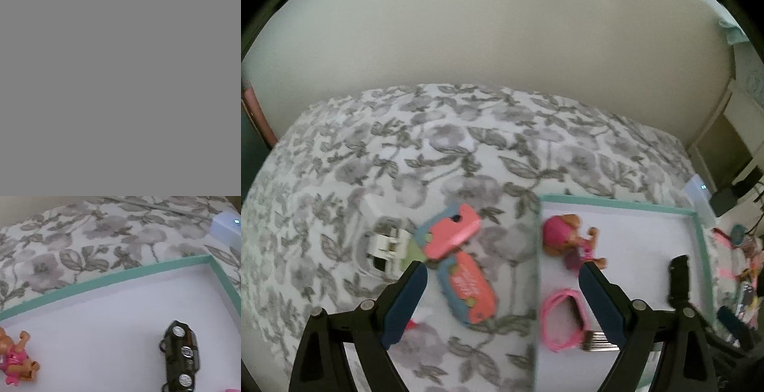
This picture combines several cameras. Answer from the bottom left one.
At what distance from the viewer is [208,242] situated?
29.1 cm

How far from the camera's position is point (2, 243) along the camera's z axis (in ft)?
1.29

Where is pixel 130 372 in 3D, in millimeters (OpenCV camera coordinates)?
(9, 74, 192)

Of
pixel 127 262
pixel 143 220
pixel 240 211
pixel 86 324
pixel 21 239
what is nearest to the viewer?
pixel 86 324

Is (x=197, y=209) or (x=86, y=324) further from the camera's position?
(x=197, y=209)

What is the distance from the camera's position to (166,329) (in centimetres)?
19.6

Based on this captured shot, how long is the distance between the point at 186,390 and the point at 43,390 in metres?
0.14

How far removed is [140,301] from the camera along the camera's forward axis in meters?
0.24

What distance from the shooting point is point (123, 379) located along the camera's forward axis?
18.8 cm

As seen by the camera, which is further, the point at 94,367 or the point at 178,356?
the point at 94,367

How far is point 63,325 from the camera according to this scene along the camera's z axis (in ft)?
0.78

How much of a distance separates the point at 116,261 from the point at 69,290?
8.4cm

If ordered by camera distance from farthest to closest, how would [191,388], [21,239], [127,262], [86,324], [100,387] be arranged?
[21,239] > [127,262] > [86,324] > [100,387] > [191,388]

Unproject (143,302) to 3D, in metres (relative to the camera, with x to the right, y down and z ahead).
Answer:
(0.026, 0.009, 0.239)

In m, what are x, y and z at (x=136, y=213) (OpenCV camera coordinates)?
(0.026, -0.146, 0.362)

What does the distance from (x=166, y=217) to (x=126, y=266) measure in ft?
0.43

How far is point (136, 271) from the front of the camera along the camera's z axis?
9.29 inches

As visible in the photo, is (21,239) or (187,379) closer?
(187,379)

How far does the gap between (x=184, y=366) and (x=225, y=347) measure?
0.07 meters

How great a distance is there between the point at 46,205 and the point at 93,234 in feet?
0.70

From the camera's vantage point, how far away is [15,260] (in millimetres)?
341

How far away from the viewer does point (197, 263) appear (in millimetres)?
240

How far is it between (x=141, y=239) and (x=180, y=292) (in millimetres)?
114
